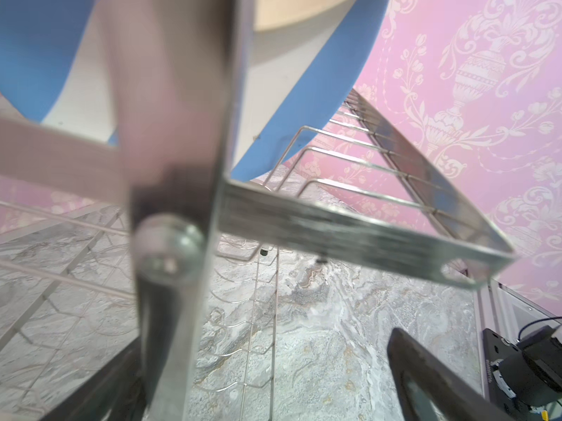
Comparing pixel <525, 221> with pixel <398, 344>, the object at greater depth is pixel <525, 221>.
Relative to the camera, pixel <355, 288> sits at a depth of 490 mm.
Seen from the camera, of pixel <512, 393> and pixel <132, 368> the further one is pixel <512, 393>.
